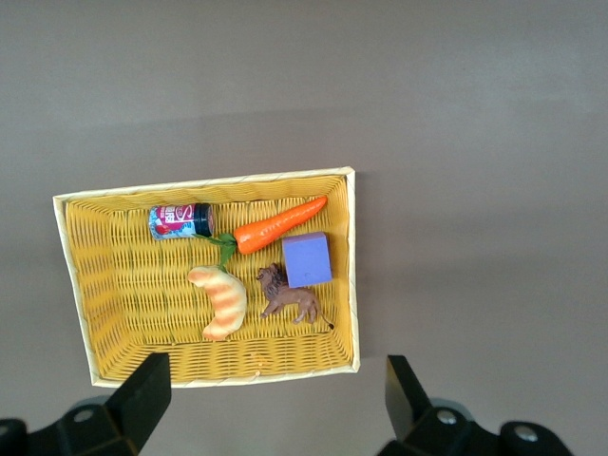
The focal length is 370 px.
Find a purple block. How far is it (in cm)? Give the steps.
Pixel: (305, 251)
Edge pixels: (303, 235), (311, 284)
Span in pixels = sqrt((311 - 303)**2 + (284 - 235)**2) = 50 px
Actual span ~ 6.7 cm
Depth = focal length * actual span / span in pixels = 370 * 6.7 / 50 = 49.6 cm
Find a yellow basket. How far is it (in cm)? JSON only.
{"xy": [140, 308], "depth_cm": 56.3}
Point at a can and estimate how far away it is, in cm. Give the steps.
Pixel: (172, 222)
Edge pixels: (149, 224), (213, 219)
Span in pixels = sqrt((213 - 149)**2 + (224 - 219)**2) = 64 px
Actual span ~ 8.5 cm
Depth = focal length * actual span / span in pixels = 370 * 8.5 / 64 = 49.1 cm
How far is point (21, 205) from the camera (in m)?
0.53
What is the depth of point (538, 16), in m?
0.51
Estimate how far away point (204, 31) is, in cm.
49.7
